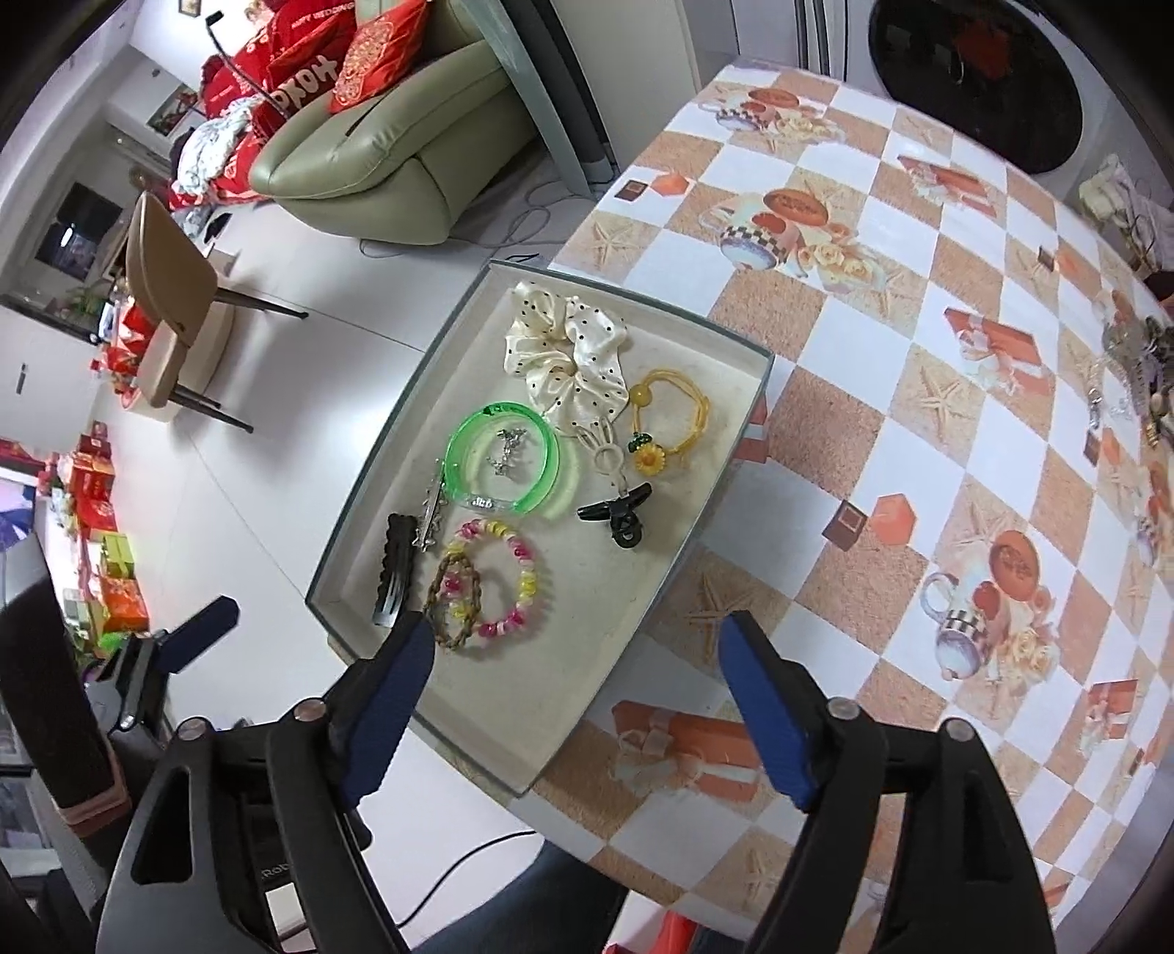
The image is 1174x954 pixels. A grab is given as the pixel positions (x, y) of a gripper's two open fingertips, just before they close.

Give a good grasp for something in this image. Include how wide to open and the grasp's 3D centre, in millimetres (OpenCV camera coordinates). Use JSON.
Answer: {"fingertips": [[608, 483], [639, 560]], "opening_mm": 48, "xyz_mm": [28, 11, 258]}

